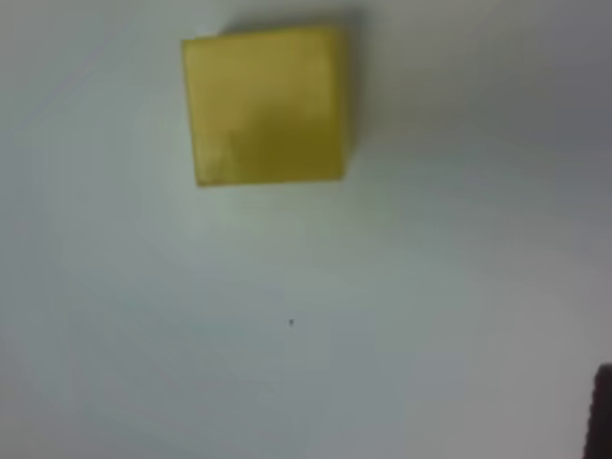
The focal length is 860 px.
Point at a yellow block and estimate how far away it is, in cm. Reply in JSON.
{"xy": [267, 106], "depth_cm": 23.8}
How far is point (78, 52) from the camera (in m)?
0.296
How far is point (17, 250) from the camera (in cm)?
30.9
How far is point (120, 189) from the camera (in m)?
0.299
